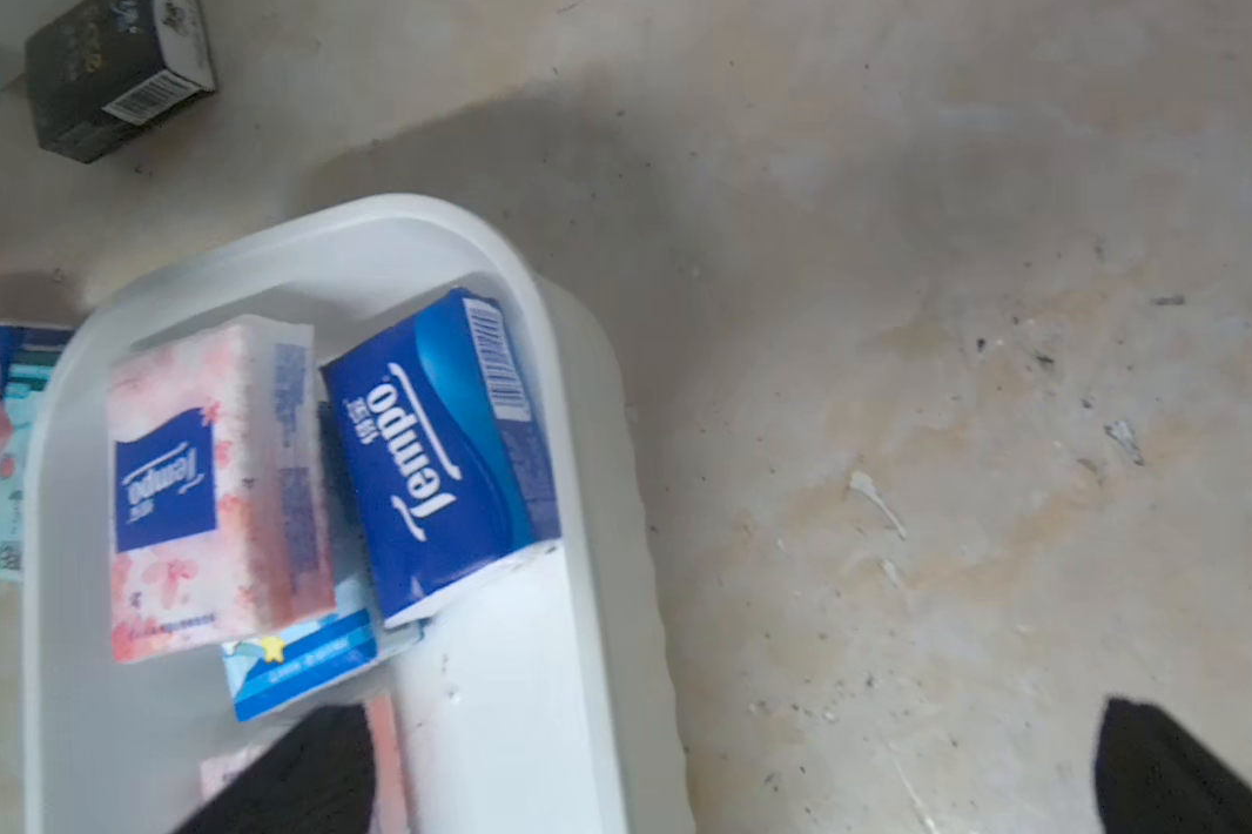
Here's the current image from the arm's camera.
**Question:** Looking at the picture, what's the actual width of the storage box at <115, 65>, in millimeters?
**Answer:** Approximately 50 millimeters

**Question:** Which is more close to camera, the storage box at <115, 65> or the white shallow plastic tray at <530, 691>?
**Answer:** The white shallow plastic tray

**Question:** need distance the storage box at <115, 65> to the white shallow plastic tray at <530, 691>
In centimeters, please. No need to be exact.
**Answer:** Approximately 26 centimeters

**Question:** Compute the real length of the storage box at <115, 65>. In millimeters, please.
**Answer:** Approximately 71 millimeters

